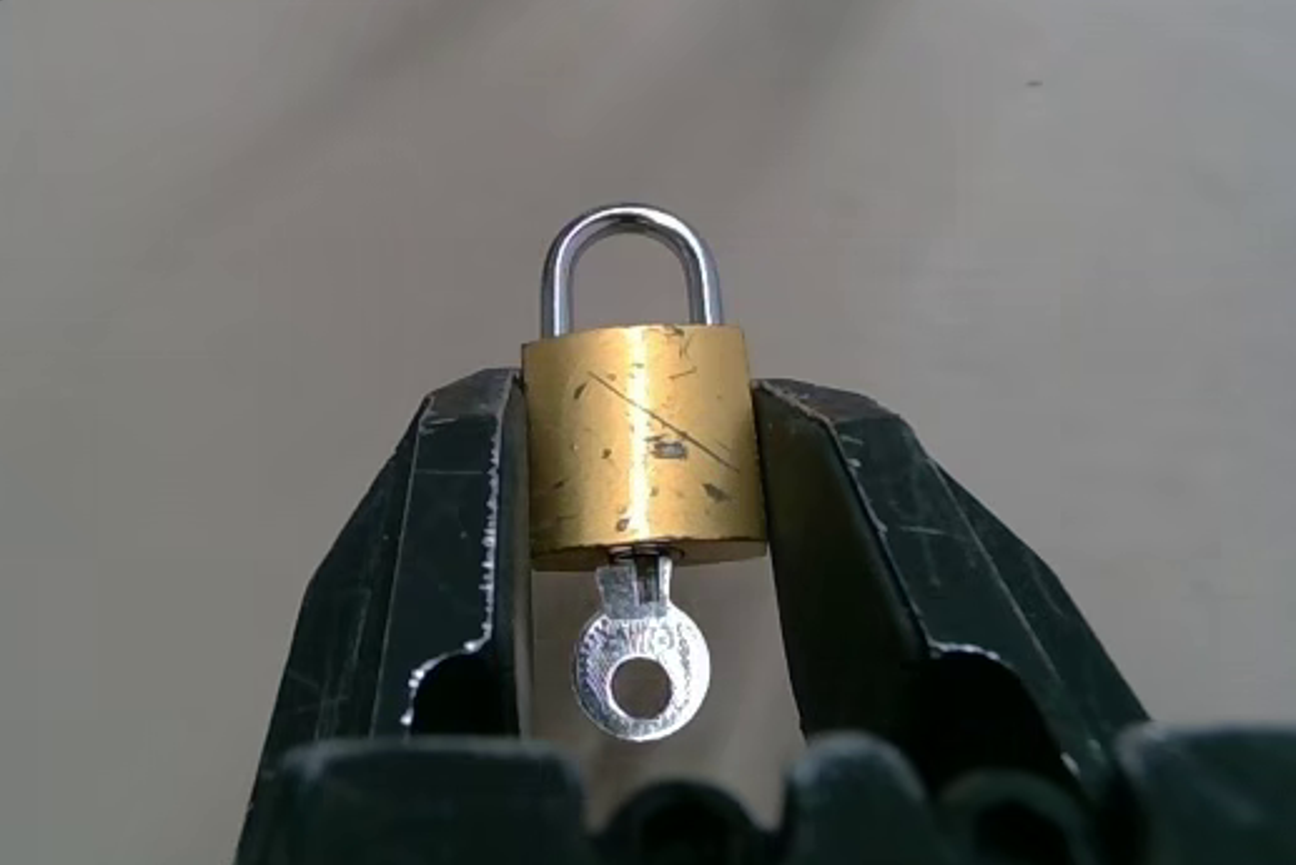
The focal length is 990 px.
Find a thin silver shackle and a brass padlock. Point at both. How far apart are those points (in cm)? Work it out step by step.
Thin silver shackle: pixel (620, 219), depth ≈ 12.1 cm
Brass padlock: pixel (642, 432), depth ≈ 9.4 cm
Gap in the image plane ≈ 2.4 cm
Depth gap = 12.1 − 9.4 = 2.7 cm
Straight-line distance = √(gap in the image plane² + depth gap²) = √(2.4² + 2.7²) = 3.6 cm
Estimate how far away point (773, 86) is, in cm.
17.8
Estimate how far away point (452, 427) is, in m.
0.083
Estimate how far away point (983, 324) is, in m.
0.148
